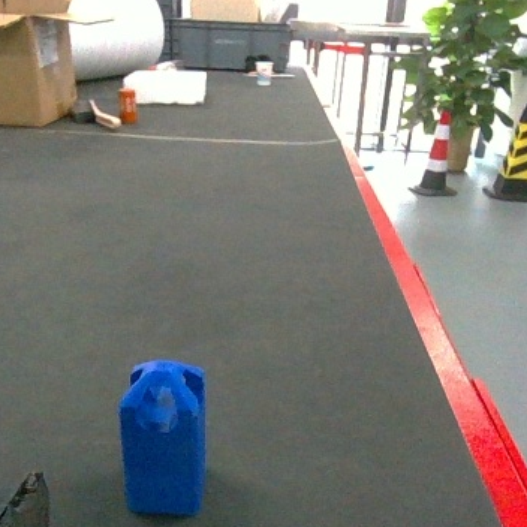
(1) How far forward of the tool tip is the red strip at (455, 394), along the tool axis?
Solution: 0.332m
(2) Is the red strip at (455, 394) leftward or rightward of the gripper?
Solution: Right
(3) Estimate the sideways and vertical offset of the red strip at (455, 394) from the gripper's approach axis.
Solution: Right: 0.164m; down: 0.225m
